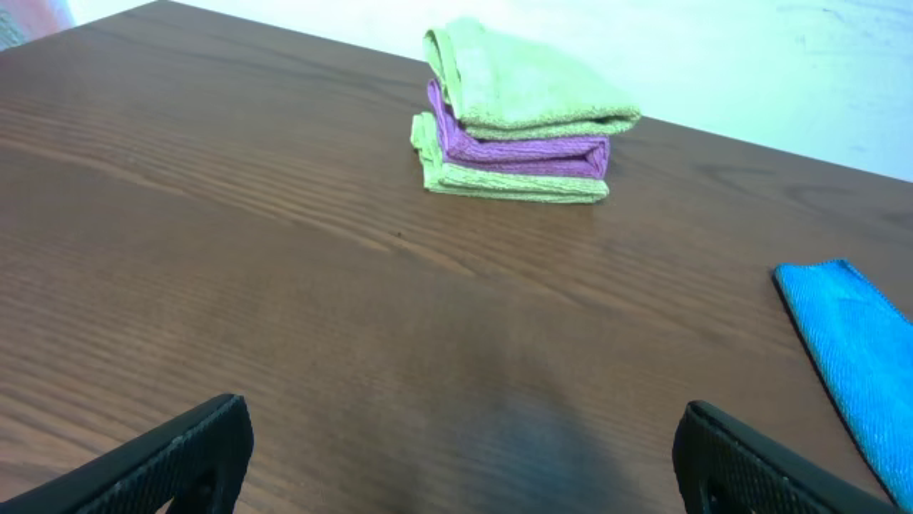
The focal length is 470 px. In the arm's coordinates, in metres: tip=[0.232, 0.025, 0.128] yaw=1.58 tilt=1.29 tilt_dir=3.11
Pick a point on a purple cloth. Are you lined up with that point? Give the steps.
Purple cloth: at (572, 156)
Where the gripper would land, going straight down: below the picture
Gap right in the picture ≈ 0.106 m
Gap up in the picture ≈ 0.285 m
Picture right, in the arm's axes = (cos(yaw), sin(yaw)) = (cos(1.58), sin(1.58)) = (-0.009, 1.000)
Picture up, in the arm's axes = (-sin(yaw), cos(yaw)) = (-1.000, -0.009)
Move = gap right * picture right + gap up * picture up = 0.106 * (-0.009, 1.000) + 0.285 * (-1.000, -0.009) = (-0.286, 0.103) m
Goal = tip + move = (0.232, 0.025) + (-0.286, 0.103) = (-0.054, 0.128) m
Length of the move = sqrt((-0.286)^2 + 0.103^2) = 0.304 m
Lined up (within 0.02 m)? 0.304 >= 0.02, so no
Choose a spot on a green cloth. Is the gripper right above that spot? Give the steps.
Green cloth: at (524, 93)
Where the gripper would land, going straight down: below the picture
Gap right in the picture ≈ 0.056 m
Gap up in the picture ≈ 0.296 m
Picture right, in the arm's axes = (cos(yaw), sin(yaw)) = (cos(1.58), sin(1.58)) = (-0.009, 1.000)
Picture up, in the arm's axes = (-sin(yaw), cos(yaw)) = (-1.000, -0.009)
Move = gap right * picture right + gap up * picture up = 0.056 * (-0.009, 1.000) + 0.296 * (-1.000, -0.009) = (-0.297, 0.053) m
Goal = tip + move = (0.232, 0.025) + (-0.297, 0.053) = (-0.065, 0.078) m
Length of the move = sqrt((-0.297)^2 + 0.053^2) = 0.302 m
Lined up (within 0.02 m)? 0.302 >= 0.02, so no
